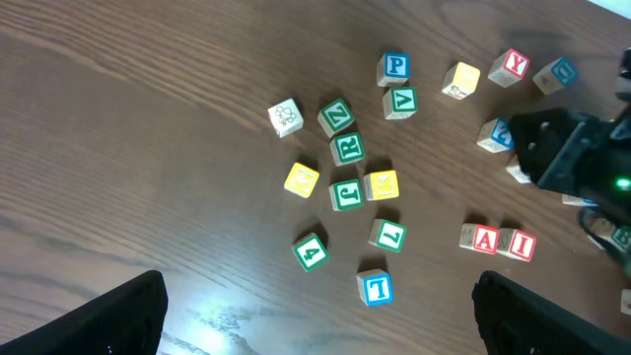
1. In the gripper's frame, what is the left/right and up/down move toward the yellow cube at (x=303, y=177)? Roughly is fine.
The in-plane displacement from the gripper axis to the yellow cube at (x=303, y=177) amounts to 2cm to the left and 8cm down.
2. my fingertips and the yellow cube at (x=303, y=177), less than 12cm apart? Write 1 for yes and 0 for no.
0
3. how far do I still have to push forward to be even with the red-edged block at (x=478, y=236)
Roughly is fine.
I'd say 23cm.
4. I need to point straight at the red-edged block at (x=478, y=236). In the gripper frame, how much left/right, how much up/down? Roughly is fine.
The gripper should go 19cm to the right and 15cm down.
